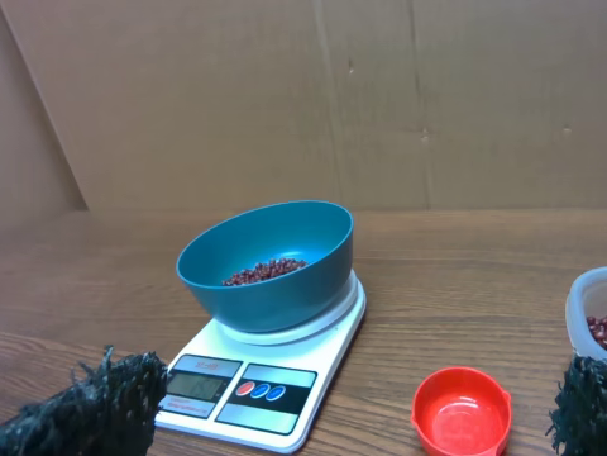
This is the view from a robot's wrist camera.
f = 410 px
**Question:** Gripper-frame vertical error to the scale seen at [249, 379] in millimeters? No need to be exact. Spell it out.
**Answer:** down one hundred eighty-six millimetres

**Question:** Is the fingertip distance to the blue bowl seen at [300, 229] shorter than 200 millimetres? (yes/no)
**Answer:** no

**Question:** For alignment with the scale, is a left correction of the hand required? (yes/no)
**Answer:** yes

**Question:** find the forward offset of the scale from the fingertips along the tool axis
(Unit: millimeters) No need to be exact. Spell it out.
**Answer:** one hundred eighty-four millimetres

